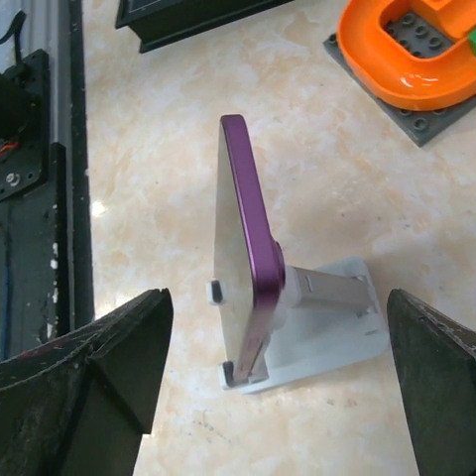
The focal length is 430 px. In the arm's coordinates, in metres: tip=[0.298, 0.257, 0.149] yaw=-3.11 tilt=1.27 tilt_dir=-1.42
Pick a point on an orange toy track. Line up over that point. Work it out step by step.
Orange toy track: at (417, 83)
Where the gripper would land: (276, 300)
Error right in the picture ≈ 0.056 m
Error up in the picture ≈ 0.168 m
Picture right, in the arm's axes = (cos(yaw), sin(yaw)) = (cos(-3.11), sin(-3.11)) = (-1.000, -0.032)
Picture up, in the arm's axes = (-sin(yaw), cos(yaw)) = (0.032, -1.000)
Move = error right × picture right + error up × picture up = 0.056 × (-1.000, -0.032) + 0.168 × (0.032, -1.000) = (-0.051, -0.170) m
Target = tip + move = (0.298, 0.257) + (-0.051, -0.170) = (0.247, 0.087) m
Distance to move = √((-0.051)² + (-0.170)²) = 0.177 m
Already lined up (within 0.02 m)? 0.177 ≥ 0.02, so no
